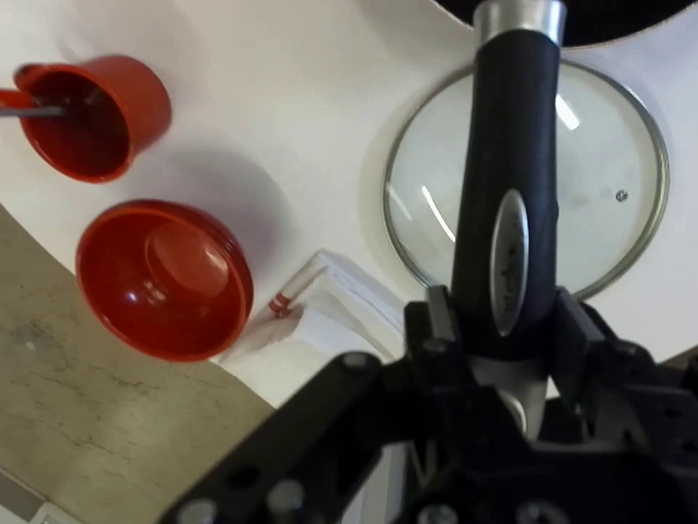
- foreground pick, the point at (x=689, y=88) vs the point at (x=103, y=450): the point at (x=689, y=88)
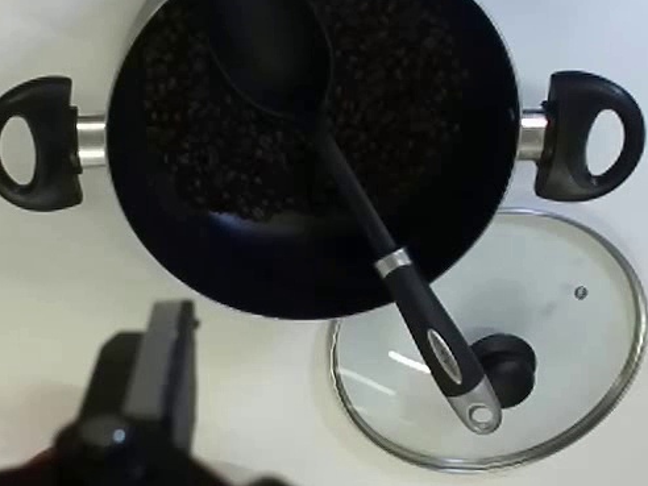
- foreground pick, the point at (x=622, y=138) vs the point at (x=241, y=461): the point at (x=622, y=138)
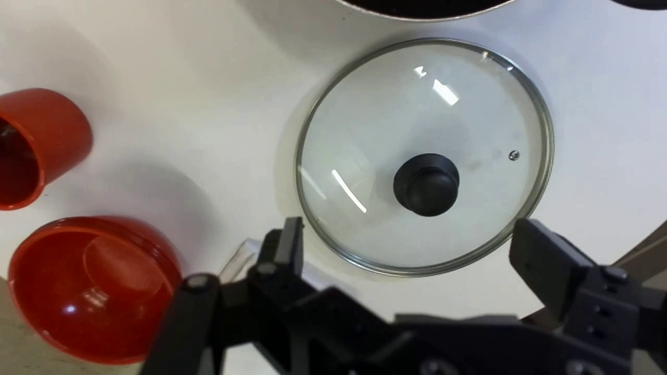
- foreground pick, the point at (x=359, y=74) vs the point at (x=415, y=263): the point at (x=359, y=74)
